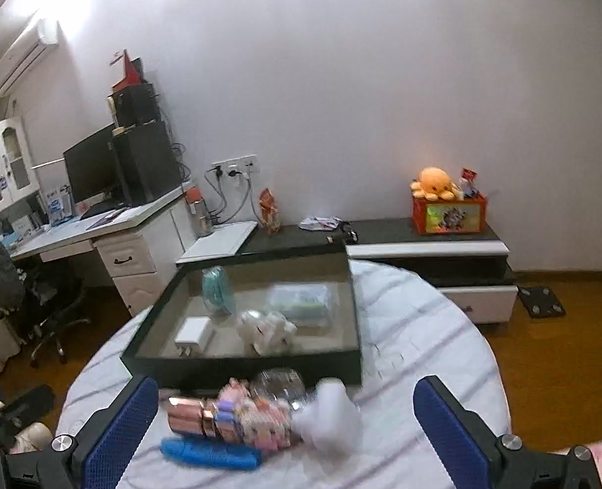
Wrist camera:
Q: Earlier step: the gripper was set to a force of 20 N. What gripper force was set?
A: 20 N.
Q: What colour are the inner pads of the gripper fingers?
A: The inner pads are blue.
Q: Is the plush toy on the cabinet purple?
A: No, it's orange.
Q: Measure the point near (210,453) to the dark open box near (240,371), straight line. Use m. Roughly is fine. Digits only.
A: 0.1
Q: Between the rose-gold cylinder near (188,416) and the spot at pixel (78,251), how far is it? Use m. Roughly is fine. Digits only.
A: 1.4
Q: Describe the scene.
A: A round, marble-patterned table holds a dark-rimmed open tray with several small items inside, and more objects lie in front of it. Behind it are a low cabinet with an orange plush toy on a red box and, on the left, a desk with a monitor and speakers. Two gripper fingers show at the bottom of the view.
